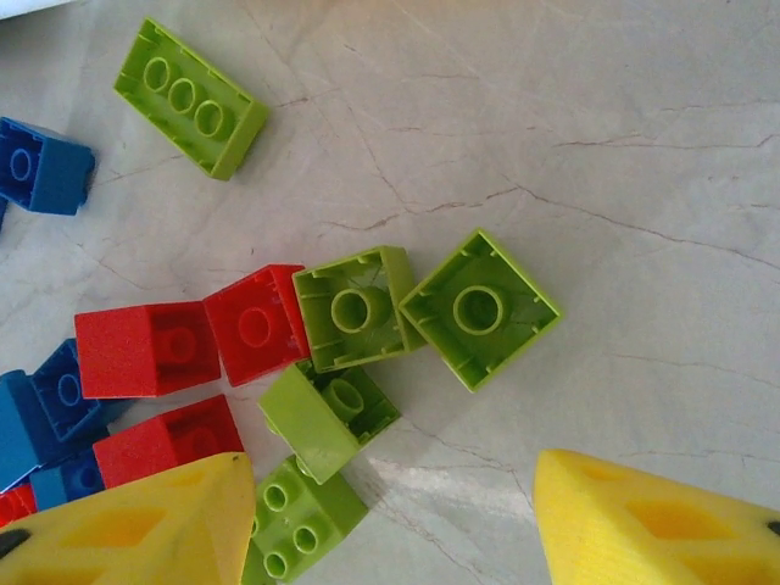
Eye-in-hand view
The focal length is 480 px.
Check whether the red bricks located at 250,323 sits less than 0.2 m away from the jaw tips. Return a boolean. true
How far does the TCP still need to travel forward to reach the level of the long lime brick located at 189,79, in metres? about 0.126 m
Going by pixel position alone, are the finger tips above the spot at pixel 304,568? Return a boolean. true
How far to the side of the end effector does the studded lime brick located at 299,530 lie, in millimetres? left 28 mm
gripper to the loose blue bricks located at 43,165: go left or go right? left
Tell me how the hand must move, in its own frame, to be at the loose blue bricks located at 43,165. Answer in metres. left 0.140 m, then up 0.035 m, then forward 0.127 m
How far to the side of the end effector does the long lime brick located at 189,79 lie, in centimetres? left 7.5 cm
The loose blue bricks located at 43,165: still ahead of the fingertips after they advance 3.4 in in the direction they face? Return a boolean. true
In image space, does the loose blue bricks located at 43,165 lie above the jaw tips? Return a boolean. true
